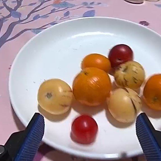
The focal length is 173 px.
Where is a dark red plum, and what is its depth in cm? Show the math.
Position in the image: (121, 55)
Edge pixels: (109, 60), (131, 49)
Size in the image = sqrt((131 - 109)^2 + (60 - 49)^2) = 25 px
True size: about 3.5 cm
Distance from the camera = focal length * true size / size in the image = 173 * 3.5 / 25 = 24.2 cm
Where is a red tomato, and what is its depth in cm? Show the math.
Position in the image: (84, 129)
Edge pixels: (70, 125), (97, 133)
Size in the image = sqrt((97 - 70)^2 + (133 - 125)^2) = 28 px
True size: about 2.9 cm
Distance from the camera = focal length * true size / size in the image = 173 * 2.9 / 28 = 17.9 cm
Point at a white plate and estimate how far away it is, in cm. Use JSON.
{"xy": [64, 45], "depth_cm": 29.7}
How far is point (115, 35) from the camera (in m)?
0.316
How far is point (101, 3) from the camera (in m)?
0.465
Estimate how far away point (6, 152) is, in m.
0.071
